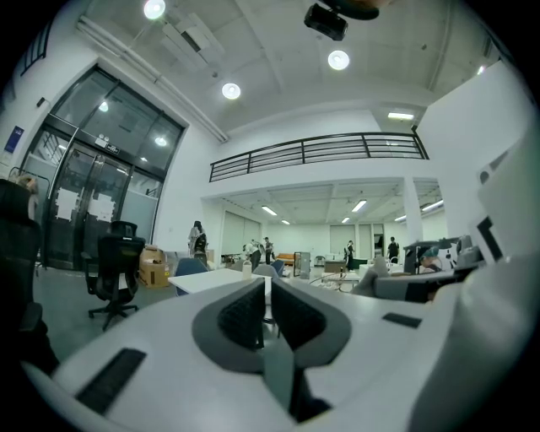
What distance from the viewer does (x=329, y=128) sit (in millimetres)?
2785

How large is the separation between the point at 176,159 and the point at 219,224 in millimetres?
2526

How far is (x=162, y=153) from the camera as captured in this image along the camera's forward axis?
8.836 feet

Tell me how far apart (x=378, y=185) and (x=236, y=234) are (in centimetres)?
530.8

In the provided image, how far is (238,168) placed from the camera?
354.7 cm

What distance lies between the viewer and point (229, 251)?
493.0cm

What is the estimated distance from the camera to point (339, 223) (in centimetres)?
600.4

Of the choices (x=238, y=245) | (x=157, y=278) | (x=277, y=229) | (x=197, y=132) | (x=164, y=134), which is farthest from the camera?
(x=277, y=229)

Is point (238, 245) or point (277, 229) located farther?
point (277, 229)

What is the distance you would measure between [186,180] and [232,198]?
1656mm

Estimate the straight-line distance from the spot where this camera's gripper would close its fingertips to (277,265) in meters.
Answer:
1.907

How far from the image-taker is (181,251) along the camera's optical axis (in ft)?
9.485

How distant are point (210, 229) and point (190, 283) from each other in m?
3.520

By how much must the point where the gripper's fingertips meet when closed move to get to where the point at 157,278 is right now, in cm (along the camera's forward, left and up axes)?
(169.7, 209.8, -112.5)

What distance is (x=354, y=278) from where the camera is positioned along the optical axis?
1.858 meters

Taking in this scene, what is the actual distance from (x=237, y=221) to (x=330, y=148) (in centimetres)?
439.9

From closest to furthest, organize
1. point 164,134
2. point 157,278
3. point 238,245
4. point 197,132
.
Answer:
point 157,278 → point 164,134 → point 197,132 → point 238,245

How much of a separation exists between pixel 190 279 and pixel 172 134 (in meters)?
4.241

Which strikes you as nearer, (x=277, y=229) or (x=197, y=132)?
(x=197, y=132)

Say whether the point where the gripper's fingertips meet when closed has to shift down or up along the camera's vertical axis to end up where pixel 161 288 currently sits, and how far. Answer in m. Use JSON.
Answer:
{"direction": "down", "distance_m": 1.365}

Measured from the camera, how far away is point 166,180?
2762mm

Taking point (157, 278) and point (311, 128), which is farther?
point (311, 128)

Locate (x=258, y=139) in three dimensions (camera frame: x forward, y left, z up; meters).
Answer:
(3.598, 0.285, 2.382)

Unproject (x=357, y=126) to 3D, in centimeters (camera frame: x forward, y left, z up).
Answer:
(249.5, -234.1, 235.5)

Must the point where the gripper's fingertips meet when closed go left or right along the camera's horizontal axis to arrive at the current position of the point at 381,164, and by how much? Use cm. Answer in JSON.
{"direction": "right", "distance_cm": 227.5}

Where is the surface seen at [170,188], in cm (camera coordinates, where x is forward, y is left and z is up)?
(279.5, 254.6, 71.5)

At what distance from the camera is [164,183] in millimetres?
2789
